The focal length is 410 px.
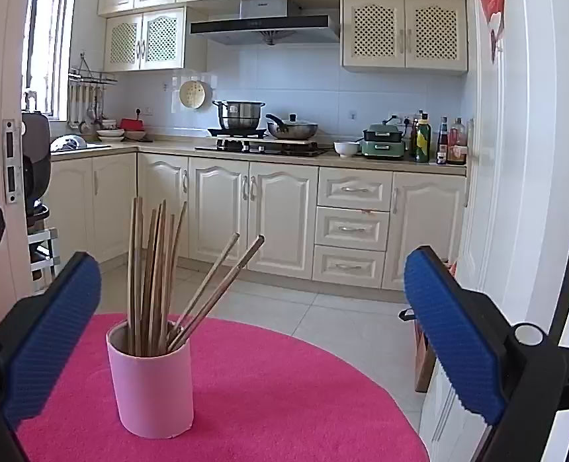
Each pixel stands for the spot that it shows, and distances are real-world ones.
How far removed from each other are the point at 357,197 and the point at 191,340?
168.2 centimetres

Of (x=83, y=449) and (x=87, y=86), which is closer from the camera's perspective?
(x=83, y=449)

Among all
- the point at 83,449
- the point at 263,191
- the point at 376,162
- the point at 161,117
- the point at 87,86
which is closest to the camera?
the point at 83,449

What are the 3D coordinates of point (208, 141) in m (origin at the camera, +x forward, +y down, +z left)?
(2.669, -0.600, 0.510)

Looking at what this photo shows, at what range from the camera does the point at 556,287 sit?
1.266ft

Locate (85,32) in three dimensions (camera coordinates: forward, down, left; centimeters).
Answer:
(244.8, -139.2, 145.7)

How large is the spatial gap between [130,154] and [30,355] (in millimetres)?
2600

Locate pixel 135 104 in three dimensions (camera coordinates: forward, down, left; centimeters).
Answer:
(297.2, -97.9, 118.6)

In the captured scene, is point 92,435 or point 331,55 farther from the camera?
point 331,55

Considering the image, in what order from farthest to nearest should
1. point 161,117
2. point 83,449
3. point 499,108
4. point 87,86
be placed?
point 161,117 > point 87,86 > point 499,108 > point 83,449

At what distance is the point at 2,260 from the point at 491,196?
89.9cm

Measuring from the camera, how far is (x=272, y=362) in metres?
0.52

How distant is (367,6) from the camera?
6.692 feet

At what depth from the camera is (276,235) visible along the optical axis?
233.8 cm

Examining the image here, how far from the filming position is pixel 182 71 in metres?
2.72

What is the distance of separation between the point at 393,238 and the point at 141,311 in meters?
1.88

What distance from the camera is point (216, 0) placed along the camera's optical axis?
226.7cm

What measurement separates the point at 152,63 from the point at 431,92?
6.212ft

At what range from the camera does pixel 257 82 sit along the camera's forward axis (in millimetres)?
2615

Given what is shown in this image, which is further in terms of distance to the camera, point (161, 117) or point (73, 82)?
point (161, 117)

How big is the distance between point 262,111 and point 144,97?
101.1 cm

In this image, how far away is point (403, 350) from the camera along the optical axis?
175.6 centimetres

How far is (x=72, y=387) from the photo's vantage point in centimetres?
41.5
